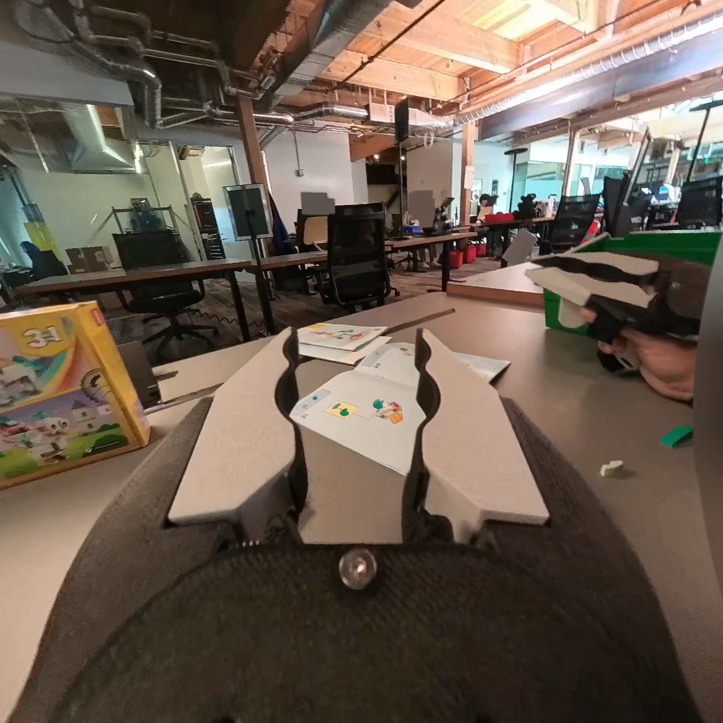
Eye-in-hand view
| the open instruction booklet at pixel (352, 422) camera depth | 30.6 centimeters |
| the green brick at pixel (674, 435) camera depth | 24.3 centimeters |
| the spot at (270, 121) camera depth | 463.6 centimeters |
